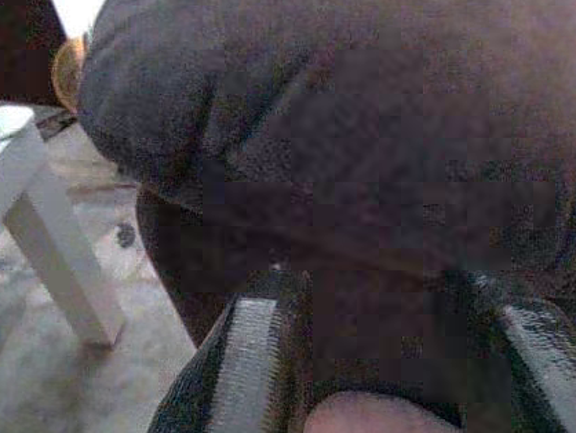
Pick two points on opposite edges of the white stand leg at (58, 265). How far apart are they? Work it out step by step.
True size ≈ 6.7 cm
Endpoints: (40, 277), (88, 247)
Size in pixels = √((88 - 40)² + (277 - 247)²) = 57 px
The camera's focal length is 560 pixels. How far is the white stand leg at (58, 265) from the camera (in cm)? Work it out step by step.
Depth = focal length · true size / size in pixels = 560 · 6.7 / 57 = 65.8 cm
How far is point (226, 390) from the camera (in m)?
0.063
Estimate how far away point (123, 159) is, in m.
0.238
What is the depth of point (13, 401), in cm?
77.2
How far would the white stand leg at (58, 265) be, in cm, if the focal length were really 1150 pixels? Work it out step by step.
Depth = focal length · true size / size in pixels = 1150 · 6.7 / 57 = 135.2 cm
